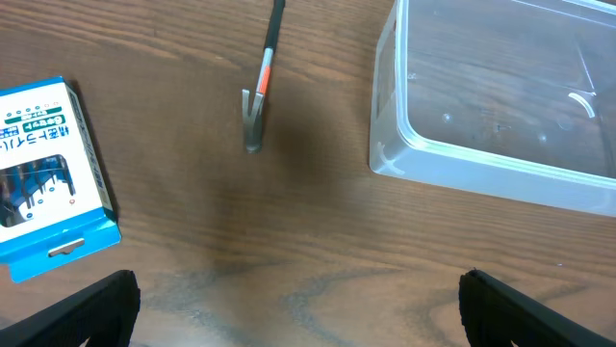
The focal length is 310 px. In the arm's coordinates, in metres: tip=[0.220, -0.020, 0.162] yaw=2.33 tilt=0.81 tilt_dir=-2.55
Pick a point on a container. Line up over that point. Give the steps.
Container: at (493, 121)
Where the gripper would land: (269, 284)
Offset right in the picture: about 0.238 m
Offset up in the picture: about 0.174 m
Picture right, in the arm's axes = (cos(yaw), sin(yaw)) = (cos(2.33), sin(2.33)) = (-0.688, 0.725)
Picture up, in the arm's axes = (-sin(yaw), cos(yaw)) = (-0.725, -0.688)
Move = offset right * picture right + offset up * picture up = 0.238 * (-0.688, 0.725) + 0.174 * (-0.725, -0.688) = (-0.290, 0.053) m
Target = tip + move = (0.220, -0.020) + (-0.290, 0.053) = (-0.070, 0.033) m
Distance to move = sqrt((-0.290)^2 + 0.053^2) = 0.295 m
Already lined up (within 0.02 m)? 0.295 >= 0.02, so no
